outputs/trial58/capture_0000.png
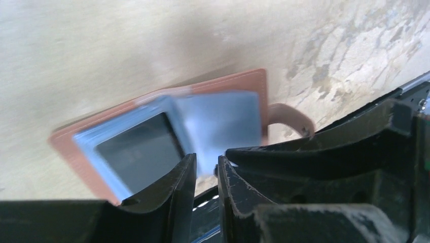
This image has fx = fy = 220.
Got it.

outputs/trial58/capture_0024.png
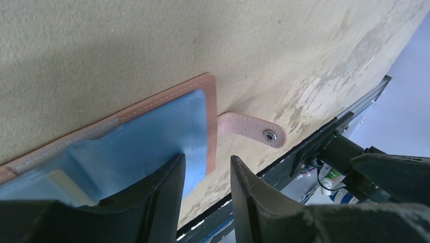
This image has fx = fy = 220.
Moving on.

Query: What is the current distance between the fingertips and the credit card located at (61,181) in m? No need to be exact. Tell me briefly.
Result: I estimate 0.08 metres.
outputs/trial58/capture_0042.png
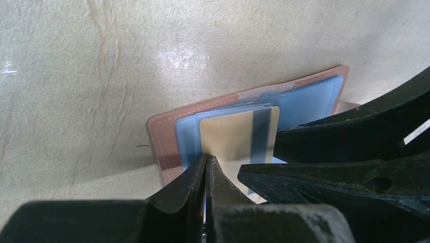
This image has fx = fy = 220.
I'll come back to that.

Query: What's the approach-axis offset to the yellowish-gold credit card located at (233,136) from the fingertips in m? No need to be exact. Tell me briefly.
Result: About 0.01 metres along the axis.
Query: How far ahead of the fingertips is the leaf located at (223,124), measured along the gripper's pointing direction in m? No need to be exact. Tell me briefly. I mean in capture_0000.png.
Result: Approx. 0.04 metres.
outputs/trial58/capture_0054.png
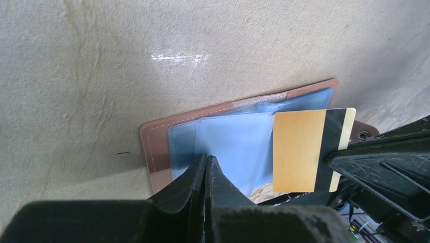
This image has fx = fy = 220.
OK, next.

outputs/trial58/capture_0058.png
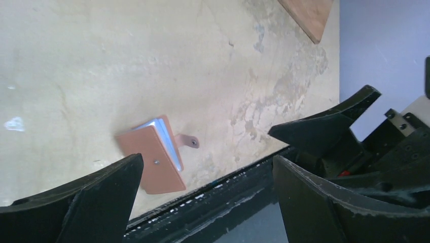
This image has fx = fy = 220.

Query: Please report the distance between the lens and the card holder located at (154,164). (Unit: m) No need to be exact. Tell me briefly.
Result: Depth: 0.30 metres.
